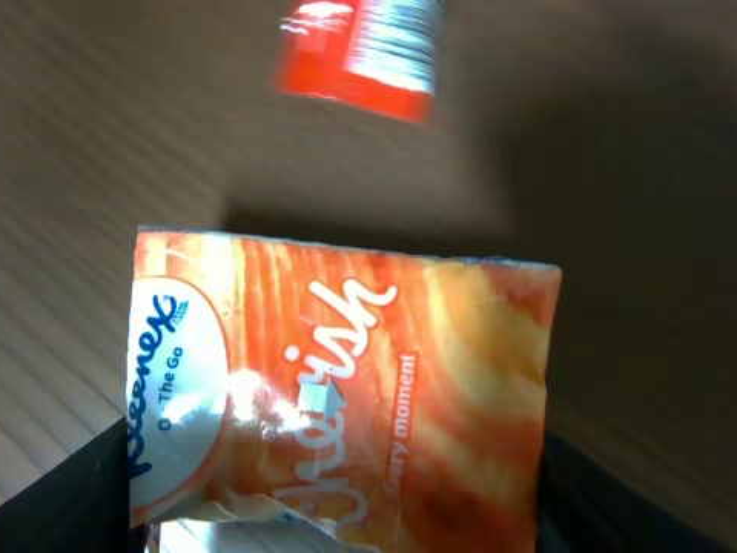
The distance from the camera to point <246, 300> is 7.3 cm.
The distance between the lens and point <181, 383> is 7.1 cm.
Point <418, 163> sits 12.2 cm from the camera.
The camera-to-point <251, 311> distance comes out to 7.3 cm.
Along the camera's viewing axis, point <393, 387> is 7.3 cm out.
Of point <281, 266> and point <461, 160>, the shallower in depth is point <281, 266>.
